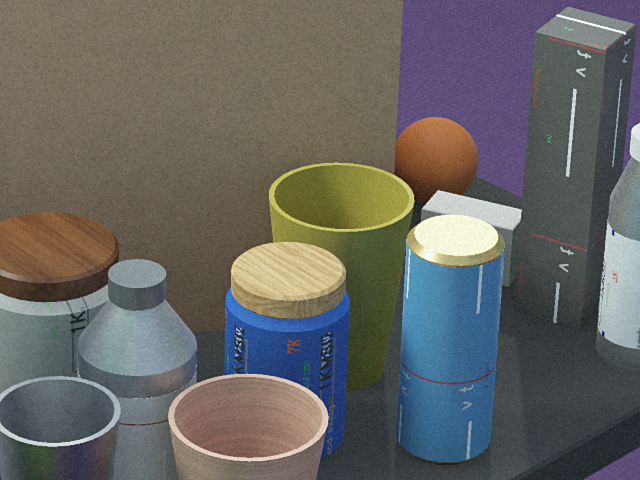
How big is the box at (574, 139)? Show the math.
True span ≈ 19.3 cm
Edges: (557, 323), (587, 12)
Span in pixels = √((587 − 557)² + (323 − 12)²) = 312 px
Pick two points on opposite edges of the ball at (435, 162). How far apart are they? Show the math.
True span ≈ 4.9 cm
Edges: (425, 118), (442, 190)
Span in pixels = √((442 − 425)² + (190 − 118)²) = 74 px
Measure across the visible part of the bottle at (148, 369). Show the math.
True span ≈ 6.1 cm
Edges: (78, 369), (196, 369)
Span in pixels = 196 − 78 = 118 px
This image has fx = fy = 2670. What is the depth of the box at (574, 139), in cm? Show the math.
Distance = focal length × true span ÷ span in pixels = 2670 × 19.3 ÷ 312 = 165.2 cm
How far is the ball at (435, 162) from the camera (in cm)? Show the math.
Distance = focal length × true span ÷ span in pixels = 2670 × 4.9 ÷ 74 = 176.8 cm
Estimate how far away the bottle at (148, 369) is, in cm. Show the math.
Distance = focal length × true span ÷ span in pixels = 2670 × 6.1 ÷ 118 = 138.0 cm
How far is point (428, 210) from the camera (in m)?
1.656
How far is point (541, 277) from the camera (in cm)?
161.2
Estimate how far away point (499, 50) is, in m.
4.154
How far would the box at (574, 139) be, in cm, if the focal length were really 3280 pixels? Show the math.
Distance = focal length × true span ÷ span in pixels = 3280 × 19.3 ÷ 312 = 202.9 cm
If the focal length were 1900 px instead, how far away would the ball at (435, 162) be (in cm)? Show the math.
Distance = focal length × true span ÷ span in pixels = 1900 × 4.9 ÷ 74 = 125.8 cm
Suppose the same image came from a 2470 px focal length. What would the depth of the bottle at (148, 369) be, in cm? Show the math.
Distance = focal length × true span ÷ span in pixels = 2470 × 6.1 ÷ 118 = 127.7 cm
